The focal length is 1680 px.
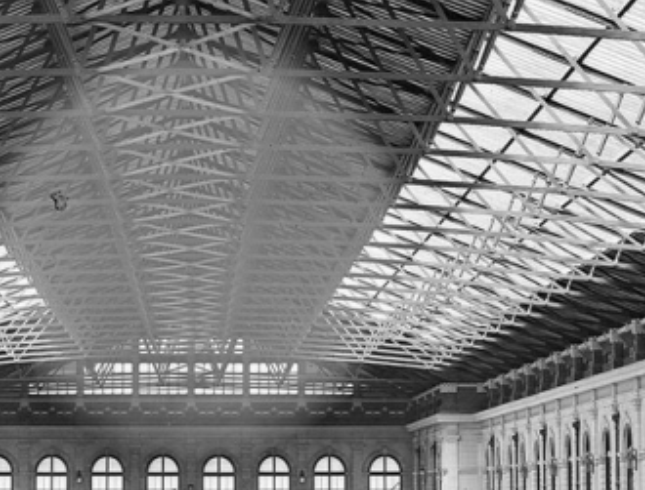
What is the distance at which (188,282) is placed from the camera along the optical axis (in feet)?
204

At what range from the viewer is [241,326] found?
70.4 metres

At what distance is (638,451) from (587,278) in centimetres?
987

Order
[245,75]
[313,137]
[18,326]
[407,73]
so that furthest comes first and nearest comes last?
[18,326] > [313,137] > [245,75] > [407,73]

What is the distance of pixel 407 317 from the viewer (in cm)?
6348

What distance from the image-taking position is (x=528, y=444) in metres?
74.7

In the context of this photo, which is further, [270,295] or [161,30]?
[270,295]

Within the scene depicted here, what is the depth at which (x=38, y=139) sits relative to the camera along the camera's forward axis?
139 ft

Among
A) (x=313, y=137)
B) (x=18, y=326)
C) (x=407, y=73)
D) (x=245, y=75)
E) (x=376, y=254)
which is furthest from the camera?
(x=18, y=326)

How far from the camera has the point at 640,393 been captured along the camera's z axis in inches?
2237

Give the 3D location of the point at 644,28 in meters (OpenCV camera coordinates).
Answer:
(5.48, -3.71, 28.91)

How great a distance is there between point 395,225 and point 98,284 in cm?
2205

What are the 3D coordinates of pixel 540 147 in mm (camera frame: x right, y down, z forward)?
(4813, -2167, 37417)

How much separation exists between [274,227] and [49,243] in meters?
8.69

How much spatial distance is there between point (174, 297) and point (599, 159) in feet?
107

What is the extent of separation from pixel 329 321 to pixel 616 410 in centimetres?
1323

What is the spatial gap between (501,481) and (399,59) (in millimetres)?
48792

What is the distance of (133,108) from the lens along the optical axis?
37303 millimetres

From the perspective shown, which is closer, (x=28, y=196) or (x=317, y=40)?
(x=317, y=40)

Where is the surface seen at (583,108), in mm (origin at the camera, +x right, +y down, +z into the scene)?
(5201, -2737, 33792)

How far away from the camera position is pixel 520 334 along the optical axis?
65.8 metres

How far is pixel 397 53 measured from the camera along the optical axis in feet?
112

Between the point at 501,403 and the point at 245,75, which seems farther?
the point at 501,403
